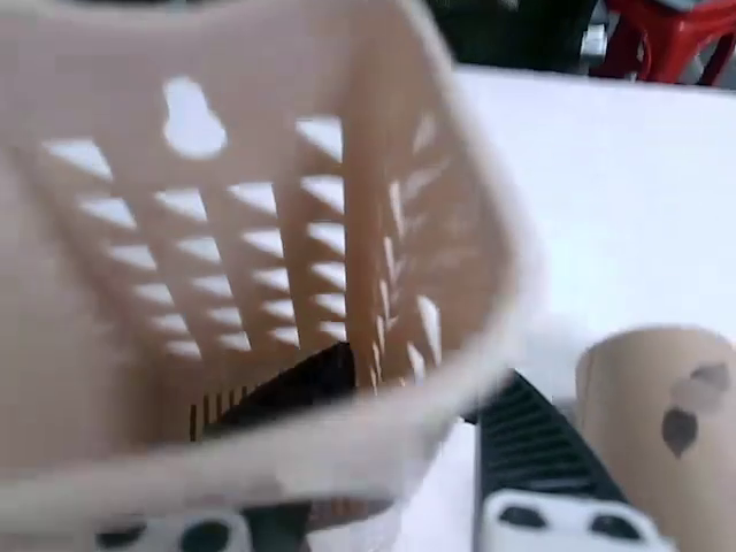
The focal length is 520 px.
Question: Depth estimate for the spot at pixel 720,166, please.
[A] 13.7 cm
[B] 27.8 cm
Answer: [B]

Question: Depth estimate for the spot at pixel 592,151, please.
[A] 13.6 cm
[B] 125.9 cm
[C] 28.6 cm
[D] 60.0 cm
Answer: [C]

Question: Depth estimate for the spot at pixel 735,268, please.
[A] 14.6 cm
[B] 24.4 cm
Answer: [B]

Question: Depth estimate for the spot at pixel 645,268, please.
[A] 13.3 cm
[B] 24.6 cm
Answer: [B]

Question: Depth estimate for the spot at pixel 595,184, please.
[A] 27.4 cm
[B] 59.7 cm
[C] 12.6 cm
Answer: [A]

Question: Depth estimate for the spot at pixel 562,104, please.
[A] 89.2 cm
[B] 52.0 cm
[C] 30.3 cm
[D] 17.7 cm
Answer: [C]

